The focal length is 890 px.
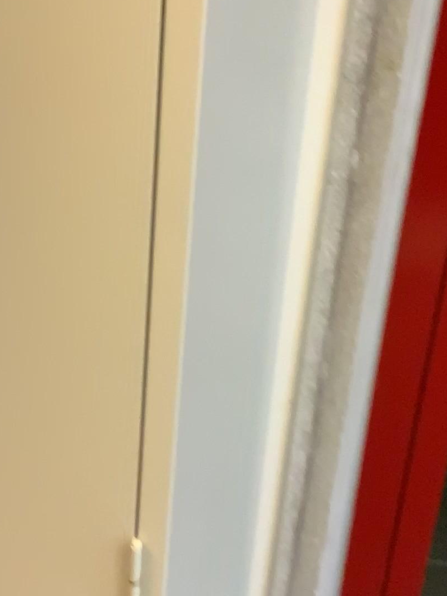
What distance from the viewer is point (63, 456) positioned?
818 mm

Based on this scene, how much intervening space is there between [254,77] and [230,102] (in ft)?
0.12

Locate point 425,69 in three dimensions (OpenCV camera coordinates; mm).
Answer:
(265, -300, 1157)

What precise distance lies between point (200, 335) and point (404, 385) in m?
0.63

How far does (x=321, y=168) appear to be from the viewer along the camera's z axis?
3.91 feet

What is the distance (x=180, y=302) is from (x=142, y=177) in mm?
106

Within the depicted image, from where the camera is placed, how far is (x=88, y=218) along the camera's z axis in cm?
72

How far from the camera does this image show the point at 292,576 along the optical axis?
1456 millimetres

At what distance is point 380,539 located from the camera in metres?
1.45

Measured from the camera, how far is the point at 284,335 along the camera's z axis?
4.16 ft

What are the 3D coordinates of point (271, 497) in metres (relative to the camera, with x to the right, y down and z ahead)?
(0.07, 0.31, 1.37)

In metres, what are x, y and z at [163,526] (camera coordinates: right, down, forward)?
(-0.05, 0.21, 0.82)

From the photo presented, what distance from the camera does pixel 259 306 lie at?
0.98 metres

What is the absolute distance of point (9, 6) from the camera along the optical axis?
66 centimetres

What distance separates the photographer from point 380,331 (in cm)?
131

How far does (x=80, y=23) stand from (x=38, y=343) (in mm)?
277
